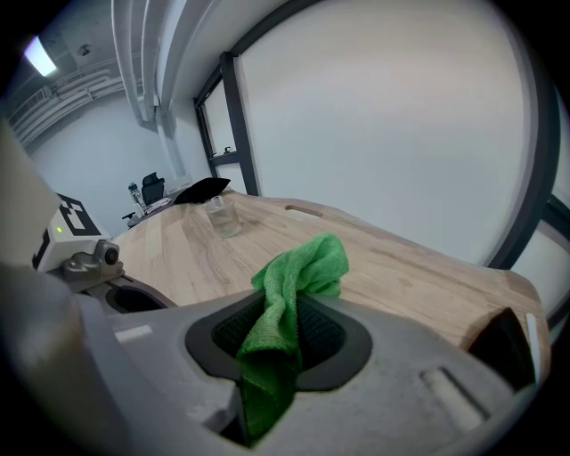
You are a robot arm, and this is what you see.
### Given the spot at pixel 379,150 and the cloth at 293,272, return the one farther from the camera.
the spot at pixel 379,150

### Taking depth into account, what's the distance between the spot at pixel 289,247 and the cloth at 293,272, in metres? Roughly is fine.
0.16 m

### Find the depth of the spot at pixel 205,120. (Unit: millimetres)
1267 mm

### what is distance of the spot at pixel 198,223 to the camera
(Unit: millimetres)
397 mm

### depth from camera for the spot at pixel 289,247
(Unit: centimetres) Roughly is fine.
26 cm

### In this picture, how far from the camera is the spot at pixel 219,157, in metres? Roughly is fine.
1.36 m

